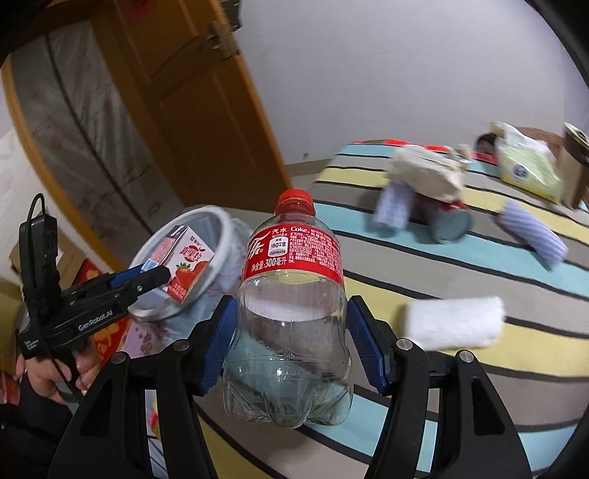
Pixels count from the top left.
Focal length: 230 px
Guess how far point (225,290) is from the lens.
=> ~30.1 centimetres.
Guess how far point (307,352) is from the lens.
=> ~8.7 centimetres.
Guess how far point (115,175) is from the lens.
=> ~106.4 centimetres.
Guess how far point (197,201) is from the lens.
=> ~155.4 centimetres.
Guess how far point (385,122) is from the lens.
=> ~104.0 centimetres.
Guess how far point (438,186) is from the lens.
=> ~18.3 centimetres.
